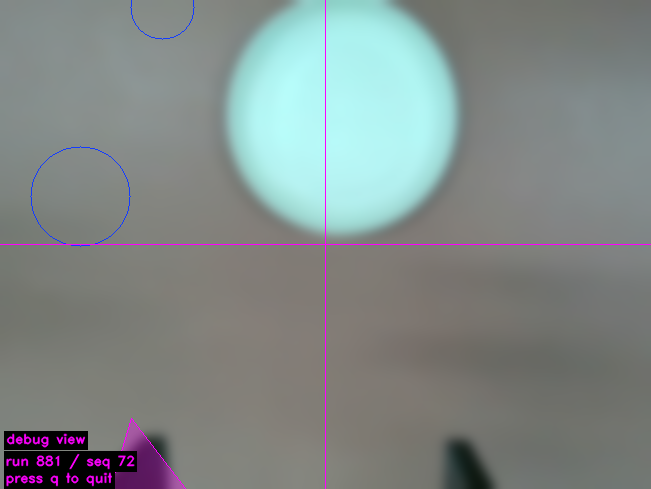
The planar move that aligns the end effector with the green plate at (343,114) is 2 cm to the right and 19 cm up.
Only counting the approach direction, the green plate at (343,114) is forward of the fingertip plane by 35 cm.
